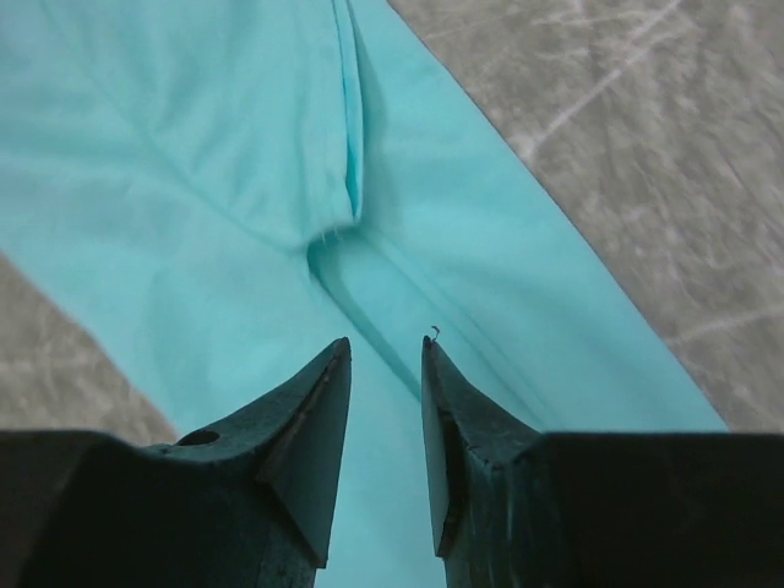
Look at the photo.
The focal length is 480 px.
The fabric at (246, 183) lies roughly 130 mm from the fingertips.
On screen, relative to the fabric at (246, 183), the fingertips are lower.
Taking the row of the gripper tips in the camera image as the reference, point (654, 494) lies below it.
